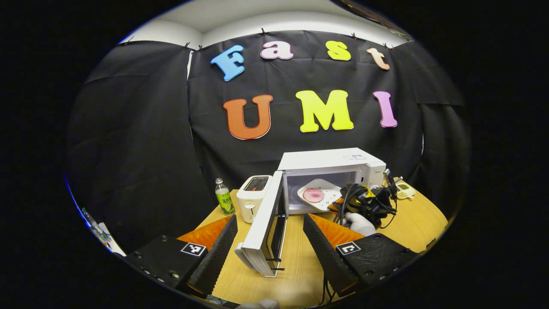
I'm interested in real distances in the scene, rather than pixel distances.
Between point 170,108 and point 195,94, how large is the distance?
0.698 ft

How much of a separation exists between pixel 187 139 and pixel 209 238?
0.821 m

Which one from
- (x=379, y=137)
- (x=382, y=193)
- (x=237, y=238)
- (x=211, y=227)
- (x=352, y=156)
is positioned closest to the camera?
(x=211, y=227)

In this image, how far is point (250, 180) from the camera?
0.577m

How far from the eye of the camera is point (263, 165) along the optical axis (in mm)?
814

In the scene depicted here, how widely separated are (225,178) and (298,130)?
0.584m

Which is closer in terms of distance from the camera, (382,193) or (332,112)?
(382,193)

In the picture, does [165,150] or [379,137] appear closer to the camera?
[165,150]

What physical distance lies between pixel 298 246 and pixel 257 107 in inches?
31.44

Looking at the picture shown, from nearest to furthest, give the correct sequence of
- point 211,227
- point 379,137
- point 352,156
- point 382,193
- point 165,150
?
point 211,227
point 382,193
point 352,156
point 165,150
point 379,137

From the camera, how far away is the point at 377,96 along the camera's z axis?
0.646 metres

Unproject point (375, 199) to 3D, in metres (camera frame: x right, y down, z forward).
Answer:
(0.225, 0.108, 0.229)

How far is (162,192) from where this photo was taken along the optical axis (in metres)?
0.563

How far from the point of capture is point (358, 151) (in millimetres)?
556

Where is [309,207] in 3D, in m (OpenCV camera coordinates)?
(0.141, 0.228, 0.500)

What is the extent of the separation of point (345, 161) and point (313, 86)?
572mm

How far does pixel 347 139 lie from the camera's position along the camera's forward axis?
2.506 feet

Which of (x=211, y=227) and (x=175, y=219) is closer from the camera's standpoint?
(x=211, y=227)

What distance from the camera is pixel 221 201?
506 mm

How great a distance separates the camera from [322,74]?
2.268ft

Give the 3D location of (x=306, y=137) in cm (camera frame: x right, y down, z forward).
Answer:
(19.3, -12.5, 79.1)

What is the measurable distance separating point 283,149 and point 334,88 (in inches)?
21.83

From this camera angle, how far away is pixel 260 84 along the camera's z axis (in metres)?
0.735
